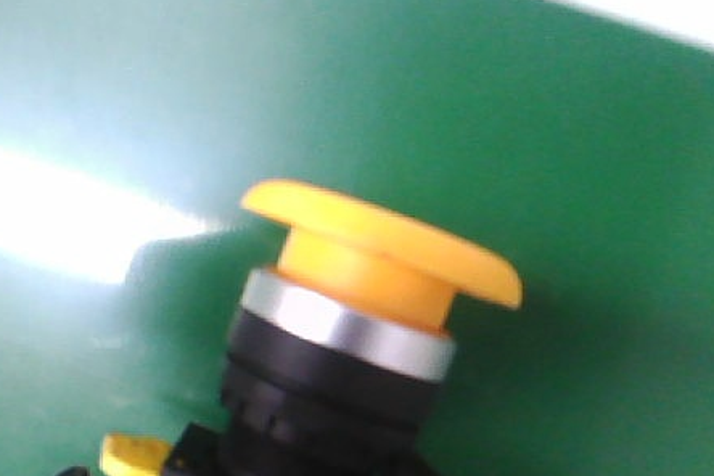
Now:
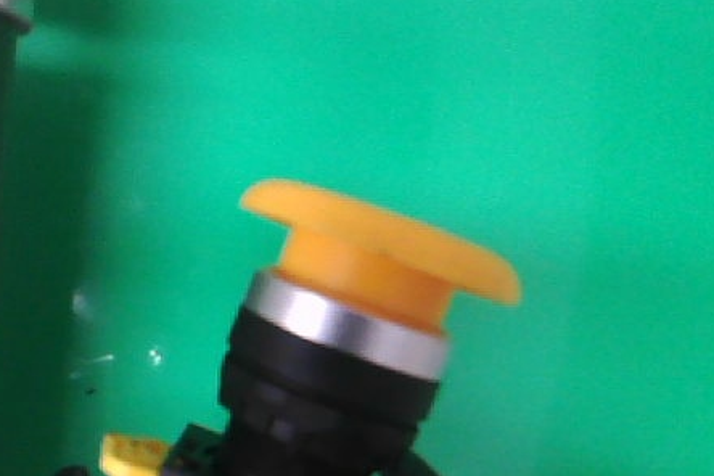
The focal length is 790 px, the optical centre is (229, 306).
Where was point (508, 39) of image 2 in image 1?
out of view
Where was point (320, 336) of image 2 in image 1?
moved
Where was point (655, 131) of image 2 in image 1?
out of view
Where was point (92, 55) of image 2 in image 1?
out of view
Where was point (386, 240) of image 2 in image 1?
moved
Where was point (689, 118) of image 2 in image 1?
out of view
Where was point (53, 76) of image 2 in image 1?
out of view
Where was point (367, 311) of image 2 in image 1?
moved
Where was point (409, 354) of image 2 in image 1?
moved
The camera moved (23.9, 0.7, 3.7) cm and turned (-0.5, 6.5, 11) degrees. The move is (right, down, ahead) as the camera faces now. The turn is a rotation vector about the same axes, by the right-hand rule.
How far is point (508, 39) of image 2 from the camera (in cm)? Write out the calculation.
In image 1: out of view, so can't triangulate
Estimated depth ≈ 20.7 cm
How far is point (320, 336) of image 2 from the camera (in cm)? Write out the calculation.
In image 1: it moved, so can't triangulate
Estimated depth ≈ 9.8 cm
